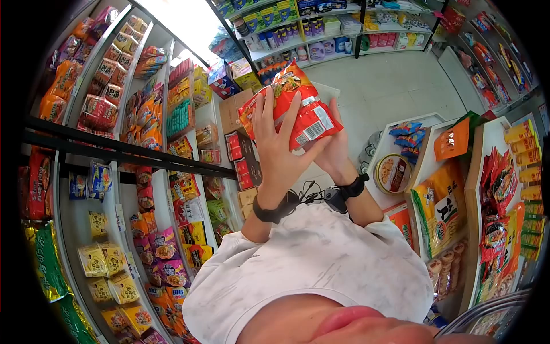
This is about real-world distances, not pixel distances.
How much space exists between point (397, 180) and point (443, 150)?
0.398 meters

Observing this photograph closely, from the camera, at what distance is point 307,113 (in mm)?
267

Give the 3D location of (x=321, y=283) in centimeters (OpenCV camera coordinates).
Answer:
(4.6, 14.2, 20.1)

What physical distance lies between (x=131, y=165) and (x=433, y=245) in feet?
5.190

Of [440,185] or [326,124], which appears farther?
[440,185]

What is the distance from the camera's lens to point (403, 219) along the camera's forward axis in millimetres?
798

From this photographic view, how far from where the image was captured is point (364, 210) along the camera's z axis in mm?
373

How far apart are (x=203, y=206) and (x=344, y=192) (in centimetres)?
90.5

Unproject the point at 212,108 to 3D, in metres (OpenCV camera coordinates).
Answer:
(-0.659, -0.589, 1.363)

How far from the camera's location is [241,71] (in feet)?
4.911

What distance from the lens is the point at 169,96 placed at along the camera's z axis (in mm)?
1074

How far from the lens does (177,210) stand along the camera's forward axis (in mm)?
940

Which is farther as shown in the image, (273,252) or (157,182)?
(157,182)

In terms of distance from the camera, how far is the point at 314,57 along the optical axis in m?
1.598

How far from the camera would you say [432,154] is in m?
0.630

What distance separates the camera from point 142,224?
0.629 m

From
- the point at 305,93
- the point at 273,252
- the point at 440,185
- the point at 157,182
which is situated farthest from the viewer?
the point at 157,182

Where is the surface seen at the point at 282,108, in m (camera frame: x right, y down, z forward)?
(-0.008, -0.112, 0.276)

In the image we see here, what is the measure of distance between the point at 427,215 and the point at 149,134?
1357 millimetres

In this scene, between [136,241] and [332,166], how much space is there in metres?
0.997

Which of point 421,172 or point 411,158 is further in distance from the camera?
point 411,158

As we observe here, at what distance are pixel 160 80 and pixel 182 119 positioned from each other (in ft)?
1.144

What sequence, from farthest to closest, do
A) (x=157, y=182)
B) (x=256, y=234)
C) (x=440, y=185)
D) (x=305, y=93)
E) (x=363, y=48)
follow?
(x=363, y=48) > (x=157, y=182) > (x=440, y=185) > (x=256, y=234) > (x=305, y=93)
